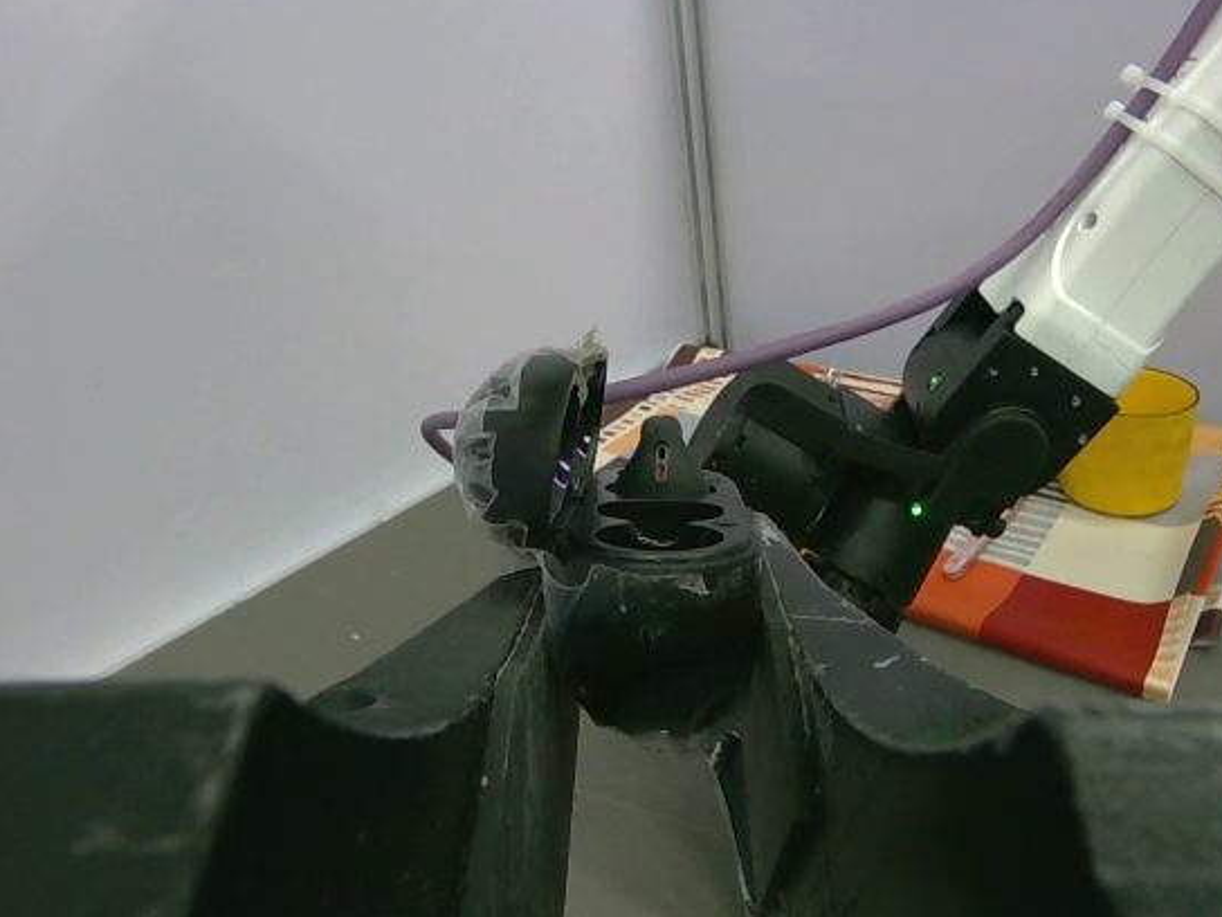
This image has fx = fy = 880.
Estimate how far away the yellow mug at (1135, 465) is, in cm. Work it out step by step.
Real span ≈ 10.7 cm
Edge pixels: (1101, 511), (1194, 390)
Apparent span = √((1194 - 1101)² + (511 - 390)²) = 153 px
Depth = focal length · real span / apparent span = 880 · 10.7 / 153 = 61.5 cm
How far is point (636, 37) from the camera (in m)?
0.920
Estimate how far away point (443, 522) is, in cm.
75.3
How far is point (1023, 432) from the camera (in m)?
0.336
